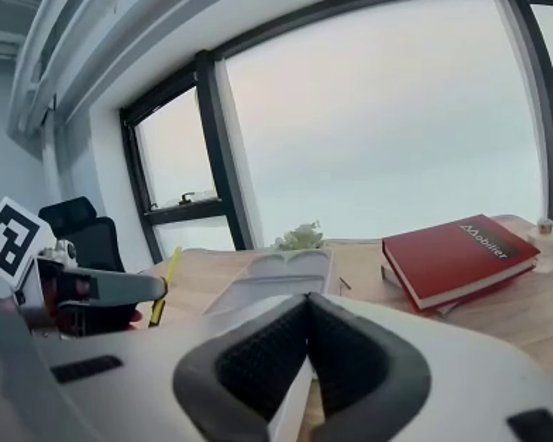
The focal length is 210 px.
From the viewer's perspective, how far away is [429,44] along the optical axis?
1.927ft

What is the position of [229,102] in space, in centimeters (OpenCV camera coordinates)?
(-27.3, -63.1, 104.8)

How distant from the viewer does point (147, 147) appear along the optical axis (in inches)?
56.53

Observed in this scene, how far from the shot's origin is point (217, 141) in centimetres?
105.9

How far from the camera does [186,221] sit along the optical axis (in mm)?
1416

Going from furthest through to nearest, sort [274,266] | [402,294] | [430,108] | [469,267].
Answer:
[430,108], [274,266], [402,294], [469,267]

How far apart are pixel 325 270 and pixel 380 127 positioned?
74.9cm

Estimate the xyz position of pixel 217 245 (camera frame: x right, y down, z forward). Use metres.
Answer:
(-0.370, 0.154, 1.356)

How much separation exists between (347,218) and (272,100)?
0.700 metres

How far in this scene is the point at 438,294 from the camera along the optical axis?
24.2 cm

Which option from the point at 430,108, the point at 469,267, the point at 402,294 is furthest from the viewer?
the point at 430,108

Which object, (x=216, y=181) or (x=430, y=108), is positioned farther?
(x=216, y=181)

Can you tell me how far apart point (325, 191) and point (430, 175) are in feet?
1.650

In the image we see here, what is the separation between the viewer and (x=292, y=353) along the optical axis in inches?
3.90

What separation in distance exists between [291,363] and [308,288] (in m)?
0.257

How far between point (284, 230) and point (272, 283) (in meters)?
0.779

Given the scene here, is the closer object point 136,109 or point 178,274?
point 178,274

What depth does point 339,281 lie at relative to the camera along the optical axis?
0.448 meters

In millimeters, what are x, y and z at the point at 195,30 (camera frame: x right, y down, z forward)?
(-418, -866, 754)

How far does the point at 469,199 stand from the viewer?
730mm

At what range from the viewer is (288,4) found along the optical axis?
679 millimetres

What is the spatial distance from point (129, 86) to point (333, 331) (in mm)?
1665
